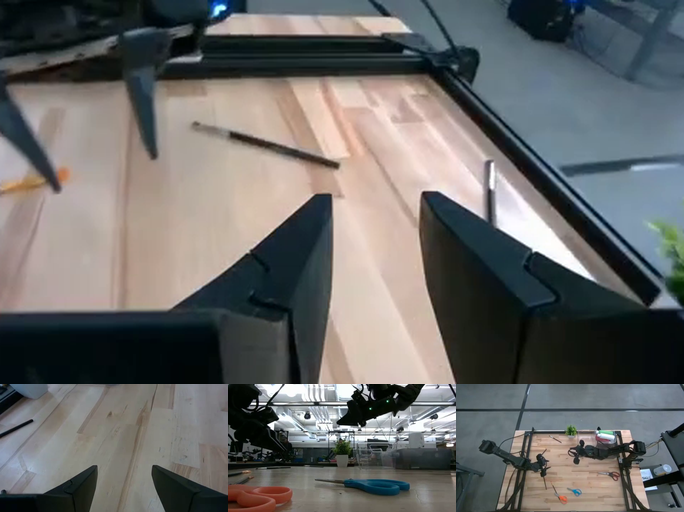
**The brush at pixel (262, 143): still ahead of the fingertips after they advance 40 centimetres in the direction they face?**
nope

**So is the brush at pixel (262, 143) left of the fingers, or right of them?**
left

